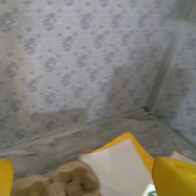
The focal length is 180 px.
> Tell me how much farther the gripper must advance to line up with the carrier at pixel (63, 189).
The carrier at pixel (63, 189) lies ahead of the gripper tips, along the gripper axis, by 21 cm.
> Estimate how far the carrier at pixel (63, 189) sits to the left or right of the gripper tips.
The sideways correction needed to align the end effector with the carrier at pixel (63, 189) is 4 cm left.
